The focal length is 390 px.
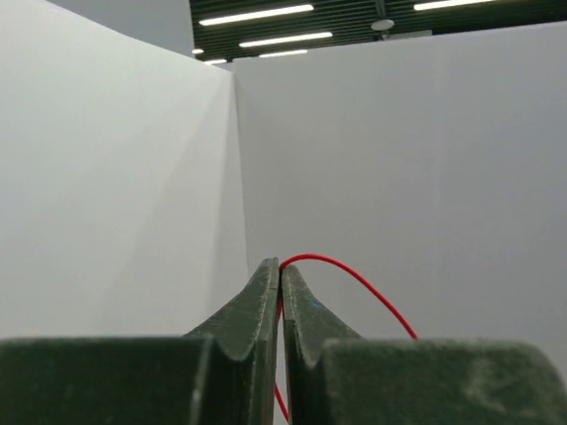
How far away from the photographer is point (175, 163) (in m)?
0.566

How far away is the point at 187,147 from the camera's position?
592mm

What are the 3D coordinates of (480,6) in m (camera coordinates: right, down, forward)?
(1.386, -1.450, 2.743)

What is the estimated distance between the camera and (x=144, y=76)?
0.493 m

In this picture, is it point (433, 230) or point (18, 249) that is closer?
point (18, 249)

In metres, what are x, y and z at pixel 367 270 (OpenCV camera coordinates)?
(0.164, 0.115, 0.757)

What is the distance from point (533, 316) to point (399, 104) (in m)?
0.458

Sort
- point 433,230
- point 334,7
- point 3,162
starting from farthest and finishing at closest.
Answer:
point 334,7, point 433,230, point 3,162

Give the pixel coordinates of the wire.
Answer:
(365,282)

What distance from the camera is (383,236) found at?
29.00 inches

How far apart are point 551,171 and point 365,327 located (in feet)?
1.434

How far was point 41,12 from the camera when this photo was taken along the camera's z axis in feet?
1.174

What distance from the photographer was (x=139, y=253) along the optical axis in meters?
0.496

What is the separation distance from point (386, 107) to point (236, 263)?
0.403 metres

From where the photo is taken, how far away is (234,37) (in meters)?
3.030

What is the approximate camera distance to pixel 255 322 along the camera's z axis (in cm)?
8.5

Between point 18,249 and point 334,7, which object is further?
point 334,7

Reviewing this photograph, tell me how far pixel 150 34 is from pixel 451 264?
2.347 metres
